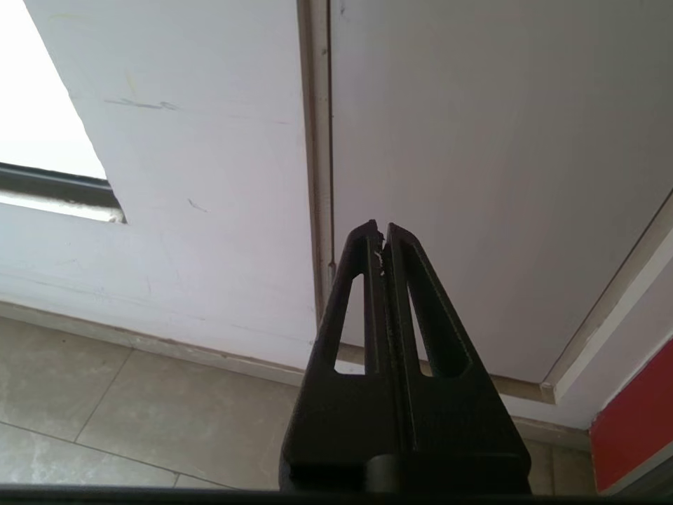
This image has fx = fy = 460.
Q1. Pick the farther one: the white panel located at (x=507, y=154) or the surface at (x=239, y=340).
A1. the surface at (x=239, y=340)

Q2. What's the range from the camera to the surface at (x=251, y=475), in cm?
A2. about 109.7 cm

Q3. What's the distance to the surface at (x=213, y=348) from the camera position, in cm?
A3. about 124.4 cm

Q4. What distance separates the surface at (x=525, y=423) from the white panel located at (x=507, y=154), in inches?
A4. about 29.6 in

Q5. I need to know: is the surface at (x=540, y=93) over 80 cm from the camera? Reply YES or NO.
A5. NO

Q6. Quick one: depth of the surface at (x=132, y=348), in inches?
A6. about 52.5 in

